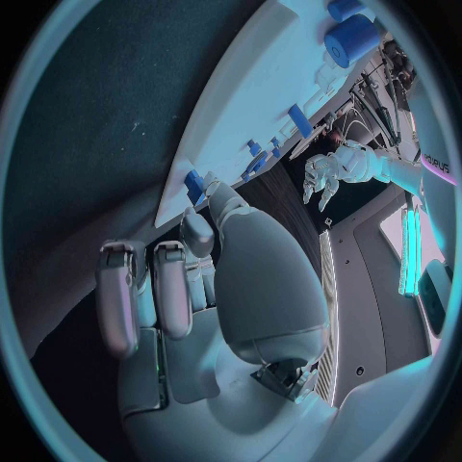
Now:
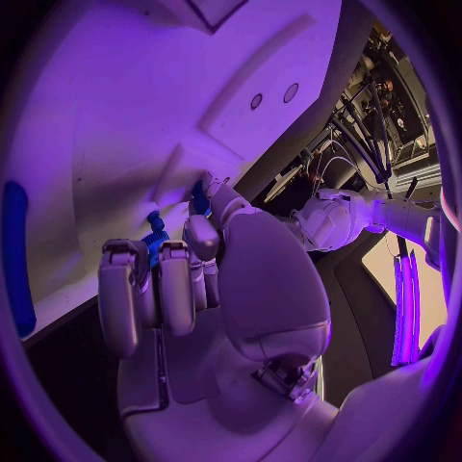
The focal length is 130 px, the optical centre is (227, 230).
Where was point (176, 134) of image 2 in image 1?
[299, 107]
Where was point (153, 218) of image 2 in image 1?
[275, 139]
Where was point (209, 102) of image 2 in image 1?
[309, 99]
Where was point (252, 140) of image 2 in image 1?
[312, 111]
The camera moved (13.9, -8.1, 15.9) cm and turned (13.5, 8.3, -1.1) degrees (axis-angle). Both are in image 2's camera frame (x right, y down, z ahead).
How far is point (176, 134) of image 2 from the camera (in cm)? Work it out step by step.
Match in image 1: (299, 107)
Lens distortion: too large to triangulate
Depth by eye: about 7.2 cm
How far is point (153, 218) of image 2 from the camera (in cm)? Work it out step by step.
Match in image 1: (275, 139)
Lens distortion: too large to triangulate
Depth by eye: about 11.8 cm
